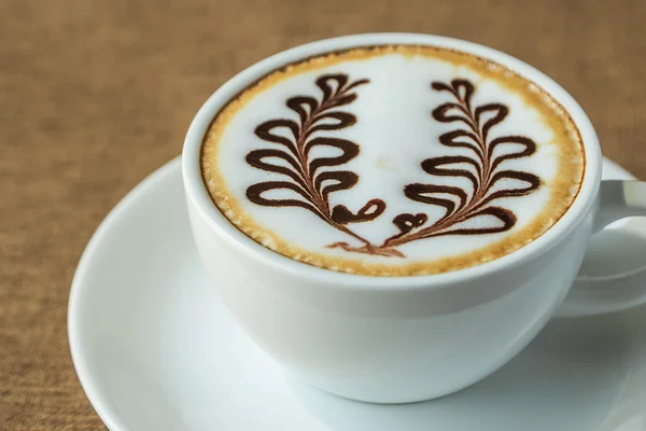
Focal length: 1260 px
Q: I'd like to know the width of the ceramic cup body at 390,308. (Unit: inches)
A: around 3.1 in
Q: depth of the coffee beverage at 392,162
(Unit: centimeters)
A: around 29.6 cm
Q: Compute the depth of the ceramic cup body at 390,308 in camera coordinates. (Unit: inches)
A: around 10.4 in
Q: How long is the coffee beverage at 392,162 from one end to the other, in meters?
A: around 0.090 m
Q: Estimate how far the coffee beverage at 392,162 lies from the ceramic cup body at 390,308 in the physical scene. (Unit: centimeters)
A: around 4.6 cm
